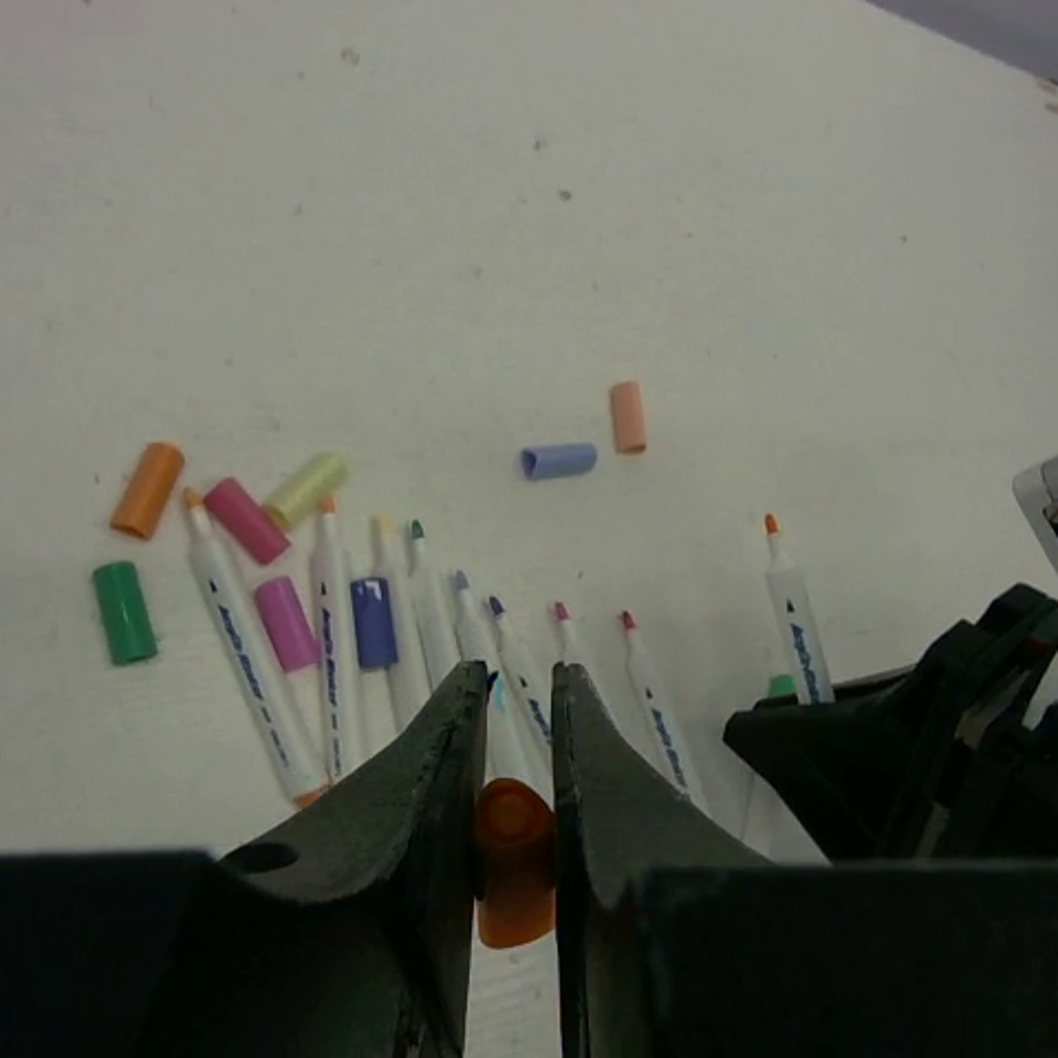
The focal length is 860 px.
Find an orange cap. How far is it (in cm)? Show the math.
Pixel: (162, 461)
Edges: (128, 535), (171, 445)
Size in the image = √((171 - 128)² + (535 - 445)²) = 100 px
True size ≈ 3.2 cm
Distance from the camera = focal length × true size / size in the image = 860 × 3.2 / 100 = 27.5 cm
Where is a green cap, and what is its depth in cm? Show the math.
Pixel: (117, 585)
Edges: (111, 563), (136, 661)
Size in the image = √((136 - 111)² + (661 - 563)²) = 101 px
True size ≈ 3.1 cm
Distance from the camera = focal length × true size / size in the image = 860 × 3.1 / 101 = 26.4 cm
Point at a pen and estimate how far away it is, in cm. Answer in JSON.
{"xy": [250, 655], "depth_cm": 27.5}
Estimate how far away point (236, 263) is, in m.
0.31
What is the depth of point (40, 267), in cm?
27.9
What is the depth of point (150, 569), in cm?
27.3
